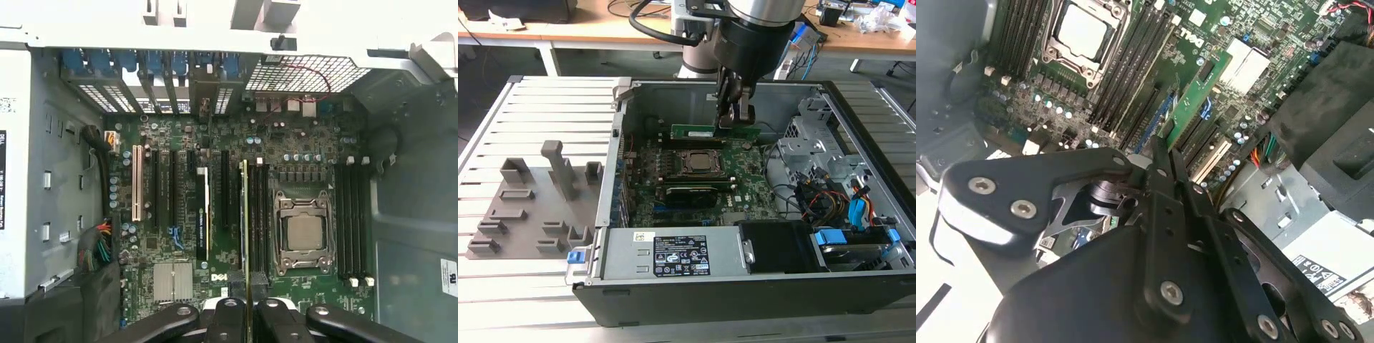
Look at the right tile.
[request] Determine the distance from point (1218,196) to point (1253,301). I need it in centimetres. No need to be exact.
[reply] Around 30 cm, point to point.
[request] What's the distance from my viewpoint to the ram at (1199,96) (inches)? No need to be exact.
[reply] 6 in.
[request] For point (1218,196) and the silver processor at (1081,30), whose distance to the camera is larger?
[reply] My answer is point (1218,196).
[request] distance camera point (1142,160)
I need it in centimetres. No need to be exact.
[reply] 14 cm.
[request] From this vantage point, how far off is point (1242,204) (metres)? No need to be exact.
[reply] That's 0.32 m.
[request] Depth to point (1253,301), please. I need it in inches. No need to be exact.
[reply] Maybe 3 in.
